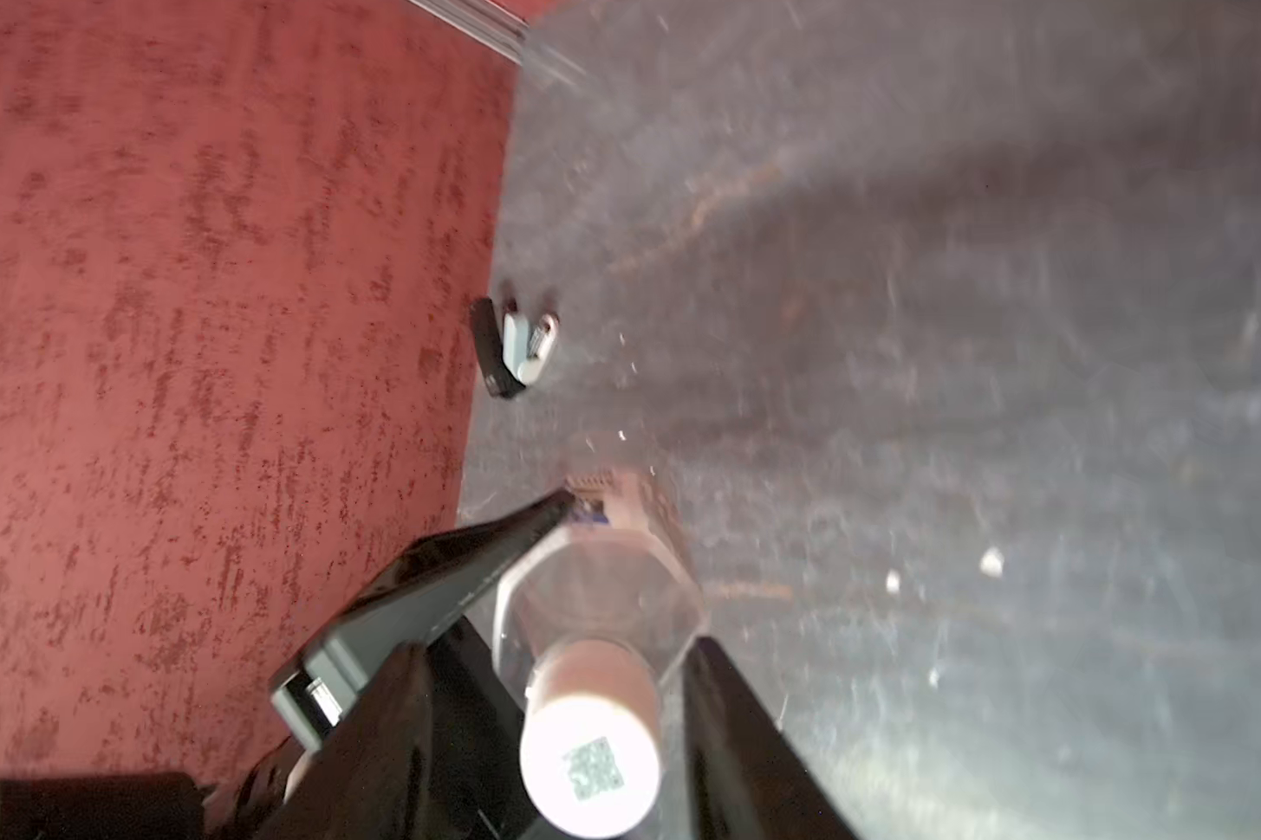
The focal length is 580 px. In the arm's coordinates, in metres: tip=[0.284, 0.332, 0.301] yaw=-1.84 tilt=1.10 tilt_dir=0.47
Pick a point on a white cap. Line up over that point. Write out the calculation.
White cap: pixel (589, 753)
Spot straight below the gripper: (1069, 575)
Offset right in the image ≈ -0.019 m
Offset up in the image ≈ -0.020 m
Image right, in the arm's axes = (cos(yaw), sin(yaw)) = (cos(-1.84), sin(-1.84)) = (-0.266, -0.964)
Image up, in the arm's axes = (-sin(yaw), cos(yaw)) = (0.964, -0.266)
Move = offset right × image right + offset up × image up = -0.019 × (-0.266, -0.964) + (-0.020) × (0.964, -0.266) = (-0.014, 0.024) m
Goal = tip + move = (0.284, 0.332) + (-0.014, 0.024) = (0.270, 0.356) m
Distance to move = √((-0.014)² + 0.024²) = 0.028 m
Lined up already (within 0.02 m)? 0.028 ≥ 0.02, so no
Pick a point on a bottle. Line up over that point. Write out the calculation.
Bottle: pixel (601, 617)
Spot straight below the gripper: (1069, 575)
Offset right in the image ≈ -0.041 m
Offset up in the image ≈ 0.000 m
Image right, in the arm's axes = (cos(yaw), sin(yaw)) = (cos(-1.84), sin(-1.84)) = (-0.266, -0.964)
Image up, in the arm's axes = (-sin(yaw), cos(yaw)) = (0.964, -0.266)
Move = offset right × image right + offset up × image up = -0.041 × (-0.266, -0.964) + 0.000 × (0.964, -0.266) = (0.011, 0.040) m
Goal = tip + move = (0.284, 0.332) + (0.011, 0.040) = (0.295, 0.372) m
Distance to move = √(0.011² + 0.040²) = 0.041 m
Lined up already (within 0.02 m)? 0.041 ≥ 0.02, so no
